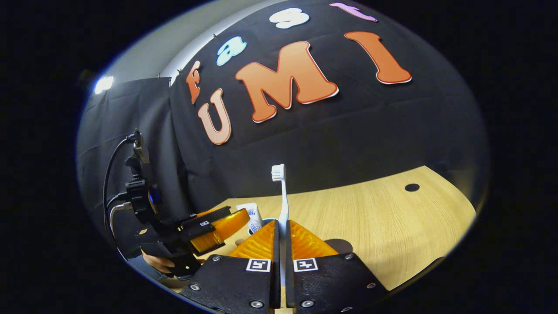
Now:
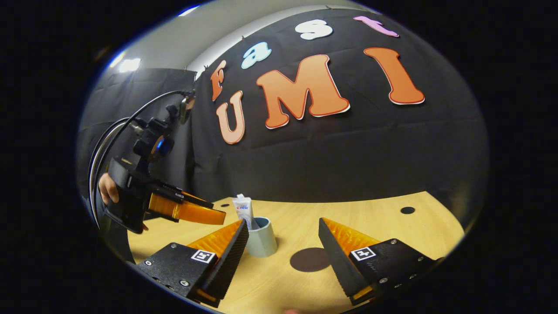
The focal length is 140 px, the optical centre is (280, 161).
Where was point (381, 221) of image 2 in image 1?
[389, 201]
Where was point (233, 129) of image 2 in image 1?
[218, 129]
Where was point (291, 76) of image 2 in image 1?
[272, 66]
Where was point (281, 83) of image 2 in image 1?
[263, 74]
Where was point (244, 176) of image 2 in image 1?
[240, 175]
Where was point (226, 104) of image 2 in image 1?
[206, 104]
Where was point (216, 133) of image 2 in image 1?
[202, 136]
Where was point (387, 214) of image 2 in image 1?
[393, 193]
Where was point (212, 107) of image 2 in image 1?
[193, 110]
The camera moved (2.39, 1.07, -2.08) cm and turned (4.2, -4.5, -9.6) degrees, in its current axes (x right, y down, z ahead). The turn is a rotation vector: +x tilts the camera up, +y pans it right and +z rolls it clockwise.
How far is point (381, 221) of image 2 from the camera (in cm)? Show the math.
In image 1: (389, 201)
Lens distortion: too large to triangulate
Estimated depth ≈ 28.9 cm
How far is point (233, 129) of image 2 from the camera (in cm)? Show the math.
In image 1: (218, 129)
Lens distortion: too large to triangulate
Estimated depth ≈ 74.4 cm
